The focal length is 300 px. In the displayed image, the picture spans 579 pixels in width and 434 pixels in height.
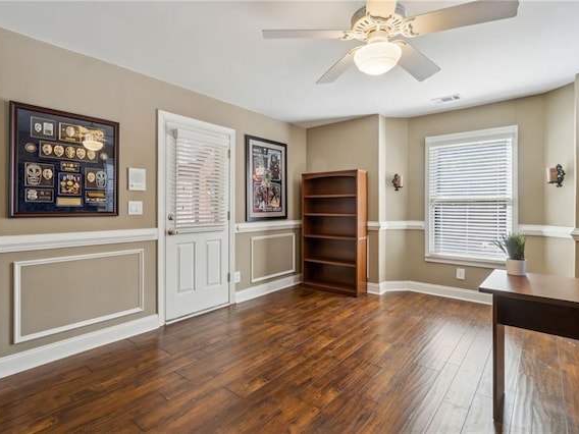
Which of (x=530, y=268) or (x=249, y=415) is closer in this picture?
(x=249, y=415)

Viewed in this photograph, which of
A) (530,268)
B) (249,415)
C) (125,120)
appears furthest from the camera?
(530,268)

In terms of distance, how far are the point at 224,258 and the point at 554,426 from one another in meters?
3.25

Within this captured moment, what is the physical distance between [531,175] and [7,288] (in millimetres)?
5267

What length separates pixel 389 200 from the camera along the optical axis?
444 centimetres

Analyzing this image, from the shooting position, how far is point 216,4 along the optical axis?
6.58 ft

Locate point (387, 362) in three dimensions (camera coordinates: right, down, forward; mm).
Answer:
(790, 1162, 2403)

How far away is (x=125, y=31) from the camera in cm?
233

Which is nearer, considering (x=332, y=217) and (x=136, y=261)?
(x=136, y=261)

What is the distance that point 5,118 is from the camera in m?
2.32

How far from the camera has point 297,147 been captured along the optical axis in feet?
16.3

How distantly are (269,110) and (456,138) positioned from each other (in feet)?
8.37

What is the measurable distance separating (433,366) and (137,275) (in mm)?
2780

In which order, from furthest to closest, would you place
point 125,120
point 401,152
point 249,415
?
1. point 401,152
2. point 125,120
3. point 249,415

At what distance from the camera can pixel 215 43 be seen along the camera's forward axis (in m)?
2.46

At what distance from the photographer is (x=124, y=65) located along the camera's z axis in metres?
2.90

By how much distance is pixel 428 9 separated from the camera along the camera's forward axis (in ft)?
6.62

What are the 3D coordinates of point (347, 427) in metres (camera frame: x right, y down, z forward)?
(0.33, 1.18, 1.69)

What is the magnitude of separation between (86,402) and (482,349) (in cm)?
302

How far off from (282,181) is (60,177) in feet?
9.24

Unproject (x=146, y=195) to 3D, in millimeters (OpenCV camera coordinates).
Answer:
(-1444, -222, 3099)

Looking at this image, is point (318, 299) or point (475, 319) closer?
point (475, 319)

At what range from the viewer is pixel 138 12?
82.9 inches
